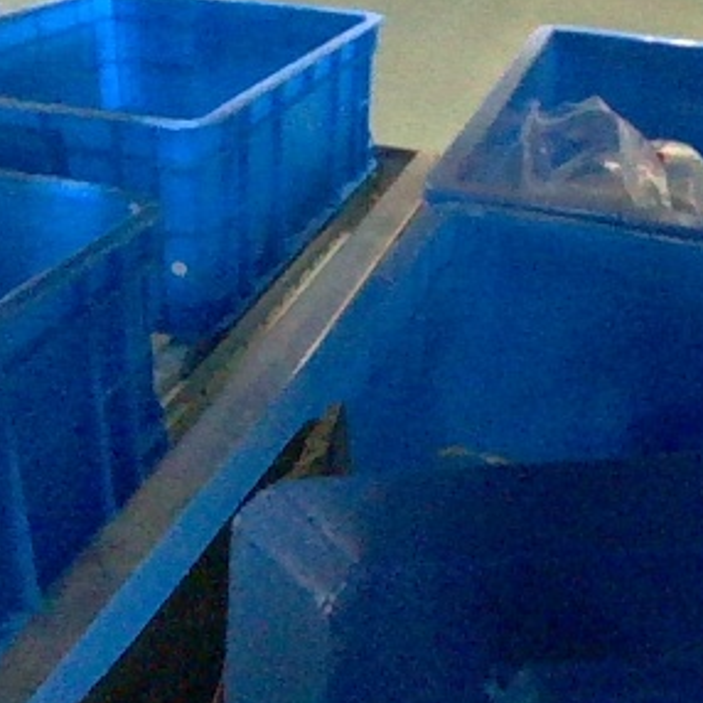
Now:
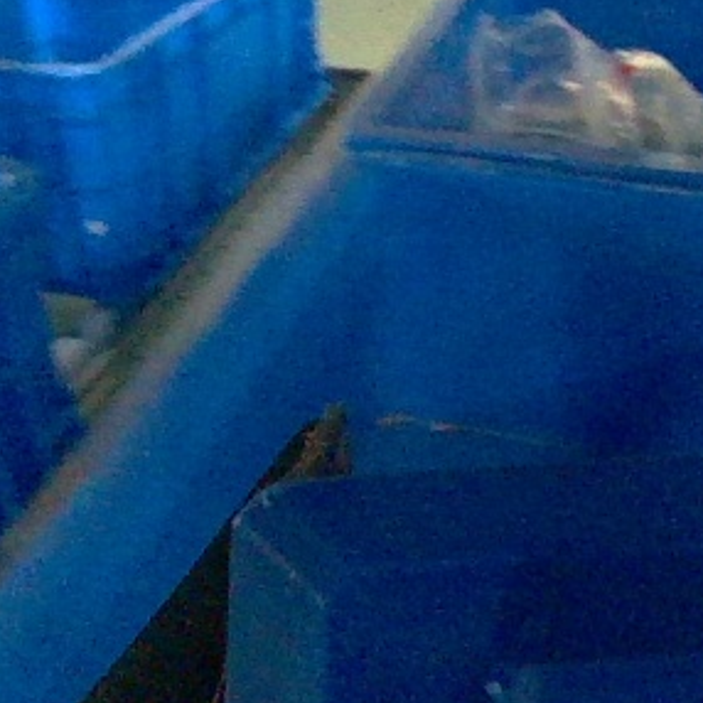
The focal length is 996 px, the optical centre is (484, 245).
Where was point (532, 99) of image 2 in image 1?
[577, 177]
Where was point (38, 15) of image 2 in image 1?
[113, 85]
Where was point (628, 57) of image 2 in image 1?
[659, 146]
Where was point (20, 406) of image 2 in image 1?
[126, 412]
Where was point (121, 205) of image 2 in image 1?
[203, 249]
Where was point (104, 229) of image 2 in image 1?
[184, 271]
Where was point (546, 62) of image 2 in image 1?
[589, 145]
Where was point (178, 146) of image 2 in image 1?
[253, 201]
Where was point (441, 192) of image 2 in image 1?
[510, 241]
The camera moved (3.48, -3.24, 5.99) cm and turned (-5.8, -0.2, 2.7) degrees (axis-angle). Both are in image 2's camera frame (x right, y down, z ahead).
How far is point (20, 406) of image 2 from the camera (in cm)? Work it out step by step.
In image 1: (126, 412)
Lens distortion: small
With the camera's turn undone = (126, 412) rotated by (5.8, 0.2, -2.7) degrees = (140, 326)
Disparity in x = 140 - 20 = 120 px
Pixels from centre = 140 - 484 = -344 px
Depth = (focal length · move right - pixels from centre · move ahead) / disparity = (996 · 3.48 - (-344) · 5.99) / 120 = (3466.08 - (-2060.56)) / 120 = 5526.64 / 120 = 46.1 cm
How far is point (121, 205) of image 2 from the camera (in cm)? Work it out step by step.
In image 1: (203, 249)
Lens distortion: small
With the camera's turn undone = (203, 249) rotated by (5.8, 0.2, -2.7) degrees = (204, 161)
Disparity in x = 204 - 121 = 83 px
Pixels from centre = 204 - 484 = -280 px
Depth = (focal length · move right - pixels from centre · move ahead) / disparity = (996 · 3.48 - (-280) · 5.99) / 83 = (3466.08 - (-1677.2)) / 83 = 5143.28 / 83 = 62.0 cm
